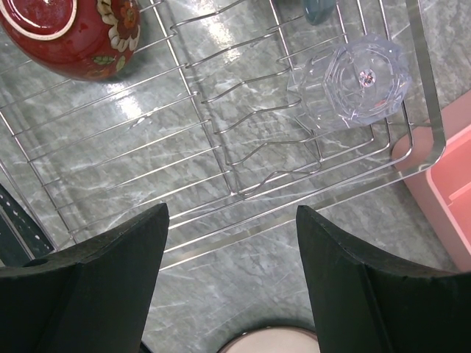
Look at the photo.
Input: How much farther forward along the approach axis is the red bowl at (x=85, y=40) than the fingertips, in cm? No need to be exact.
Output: 15 cm
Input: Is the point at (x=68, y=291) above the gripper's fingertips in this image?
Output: no
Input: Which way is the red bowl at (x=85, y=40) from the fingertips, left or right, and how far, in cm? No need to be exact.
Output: left 12 cm
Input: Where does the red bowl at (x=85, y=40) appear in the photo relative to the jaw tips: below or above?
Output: above
